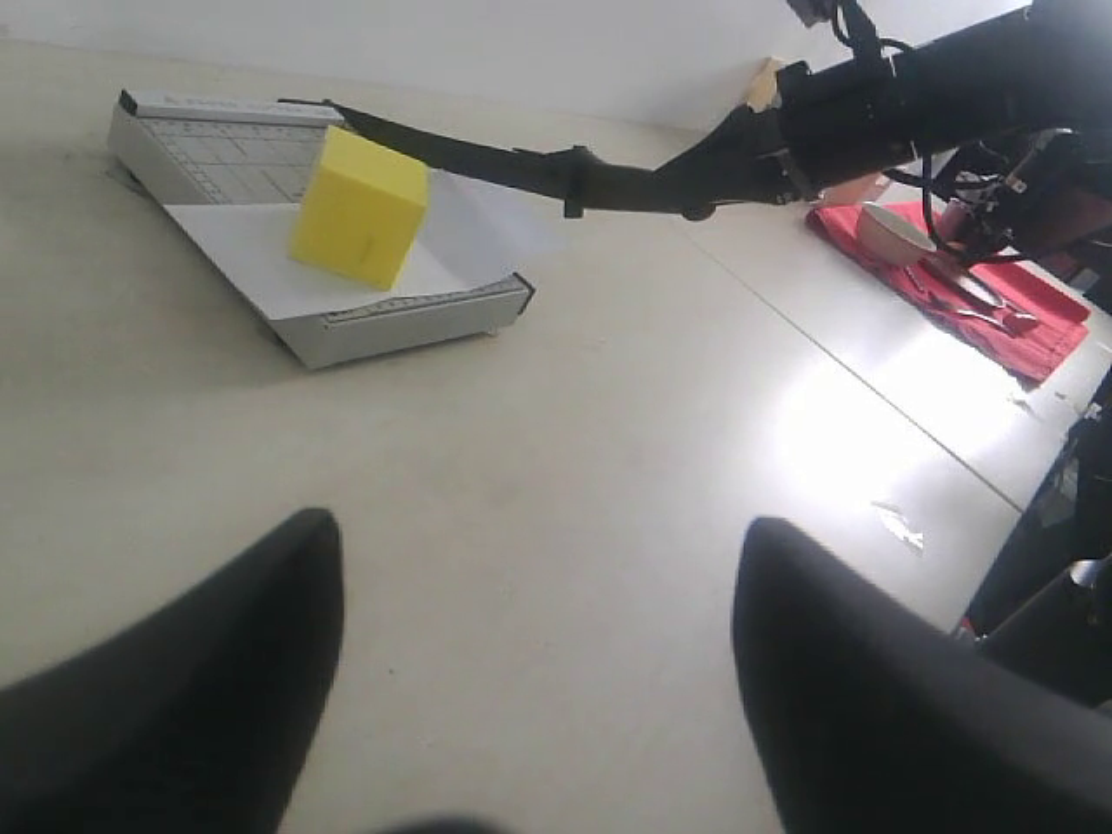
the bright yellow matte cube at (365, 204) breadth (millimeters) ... 61
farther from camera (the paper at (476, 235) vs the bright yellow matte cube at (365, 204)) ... paper
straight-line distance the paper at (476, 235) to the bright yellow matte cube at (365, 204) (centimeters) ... 14
